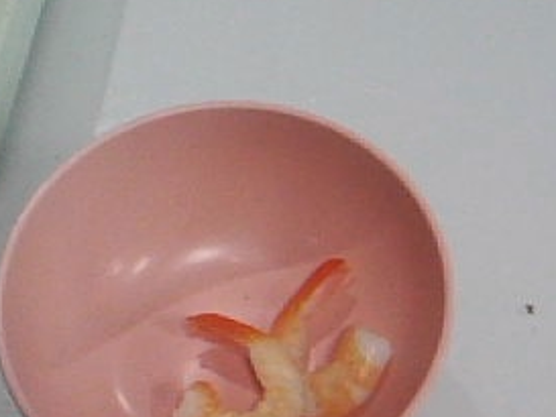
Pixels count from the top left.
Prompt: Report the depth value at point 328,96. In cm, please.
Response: 40.8 centimeters.

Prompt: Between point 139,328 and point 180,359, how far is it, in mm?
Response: 18 millimeters.

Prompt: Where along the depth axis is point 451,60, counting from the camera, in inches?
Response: 16.4 inches.

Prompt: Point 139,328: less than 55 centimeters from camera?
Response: Yes.

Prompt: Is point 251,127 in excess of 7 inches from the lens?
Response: Yes.

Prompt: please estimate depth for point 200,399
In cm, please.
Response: 32.1 centimeters.

